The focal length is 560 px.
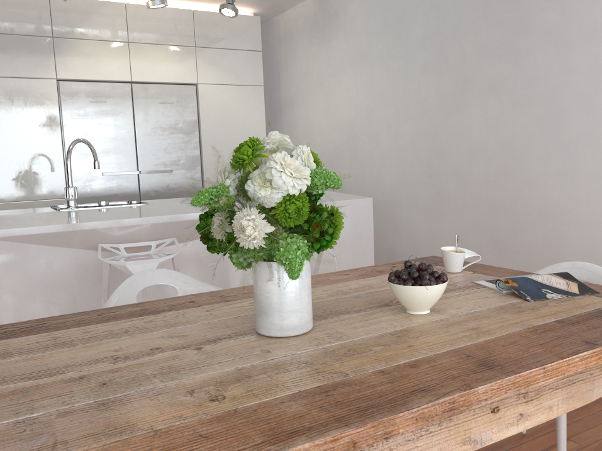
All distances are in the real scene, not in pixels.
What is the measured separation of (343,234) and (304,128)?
1.95m

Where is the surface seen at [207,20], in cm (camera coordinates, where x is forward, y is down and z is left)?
(484, -177, 81)

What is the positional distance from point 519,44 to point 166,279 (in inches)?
88.4

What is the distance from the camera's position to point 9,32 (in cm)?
410

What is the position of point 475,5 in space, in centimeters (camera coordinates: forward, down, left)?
(326, -128, -102)

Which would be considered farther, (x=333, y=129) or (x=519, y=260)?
(x=333, y=129)

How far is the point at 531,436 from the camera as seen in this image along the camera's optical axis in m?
2.19

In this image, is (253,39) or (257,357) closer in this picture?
(257,357)

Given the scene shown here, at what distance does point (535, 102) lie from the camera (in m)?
2.98

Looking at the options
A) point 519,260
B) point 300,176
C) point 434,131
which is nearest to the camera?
point 300,176

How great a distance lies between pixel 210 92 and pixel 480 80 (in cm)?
248

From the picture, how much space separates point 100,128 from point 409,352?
399cm

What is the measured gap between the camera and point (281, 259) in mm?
1141

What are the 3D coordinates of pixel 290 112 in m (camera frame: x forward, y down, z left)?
(5.28, -1.07, 0.10)

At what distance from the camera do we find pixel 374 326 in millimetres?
1259

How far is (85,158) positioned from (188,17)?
148cm

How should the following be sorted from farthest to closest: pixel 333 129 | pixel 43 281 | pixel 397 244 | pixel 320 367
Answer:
pixel 333 129 > pixel 397 244 > pixel 43 281 > pixel 320 367

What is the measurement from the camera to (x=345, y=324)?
4.21 ft

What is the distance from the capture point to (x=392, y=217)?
4.10 m

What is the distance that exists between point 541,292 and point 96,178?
383 centimetres

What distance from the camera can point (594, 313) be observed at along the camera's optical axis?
50.6 inches

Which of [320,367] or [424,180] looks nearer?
[320,367]

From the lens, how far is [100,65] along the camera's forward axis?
4.43 meters
